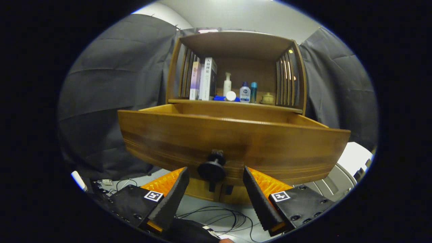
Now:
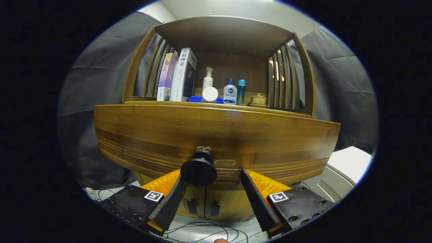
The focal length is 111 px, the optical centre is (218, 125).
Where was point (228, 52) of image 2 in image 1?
[242, 57]
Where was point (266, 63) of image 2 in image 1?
[275, 66]
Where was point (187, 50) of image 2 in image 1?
[210, 59]
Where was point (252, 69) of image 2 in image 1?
[263, 72]
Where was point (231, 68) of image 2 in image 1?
[245, 72]
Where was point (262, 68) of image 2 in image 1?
[271, 70]
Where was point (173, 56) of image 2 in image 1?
[199, 64]
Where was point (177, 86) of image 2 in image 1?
[204, 88]
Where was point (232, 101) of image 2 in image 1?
[246, 99]
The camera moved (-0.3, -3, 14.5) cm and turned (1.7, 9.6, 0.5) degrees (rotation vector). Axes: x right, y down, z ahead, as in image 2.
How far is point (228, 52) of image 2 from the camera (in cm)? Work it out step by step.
Match in image 1: (242, 57)
Lens distortion: too large to triangulate
Estimated depth ≈ 51.2 cm
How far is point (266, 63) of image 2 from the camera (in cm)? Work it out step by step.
Match in image 1: (275, 66)
Lens distortion: too large to triangulate
Estimated depth ≈ 51.6 cm
